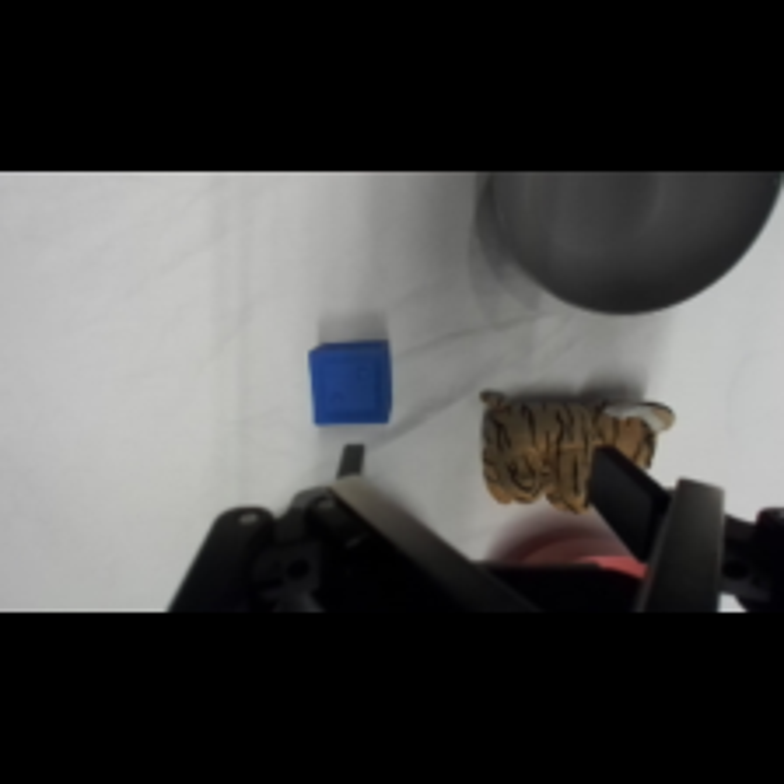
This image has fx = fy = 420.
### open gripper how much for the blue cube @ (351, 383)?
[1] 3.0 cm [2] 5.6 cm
2

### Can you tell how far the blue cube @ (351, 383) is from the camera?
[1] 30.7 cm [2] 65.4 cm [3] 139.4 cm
1

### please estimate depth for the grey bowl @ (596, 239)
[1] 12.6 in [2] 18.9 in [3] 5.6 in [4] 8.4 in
1

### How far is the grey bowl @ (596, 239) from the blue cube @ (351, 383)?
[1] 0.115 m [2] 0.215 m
2

